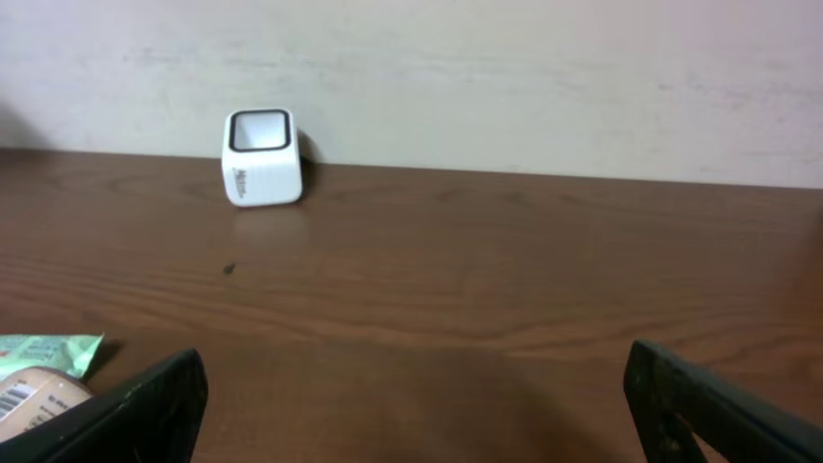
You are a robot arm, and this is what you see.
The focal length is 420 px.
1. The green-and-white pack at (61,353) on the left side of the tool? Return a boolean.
True
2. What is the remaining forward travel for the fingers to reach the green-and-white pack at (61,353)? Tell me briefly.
Approximately 144 mm.
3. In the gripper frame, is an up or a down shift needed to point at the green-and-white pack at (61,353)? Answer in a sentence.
It's down.
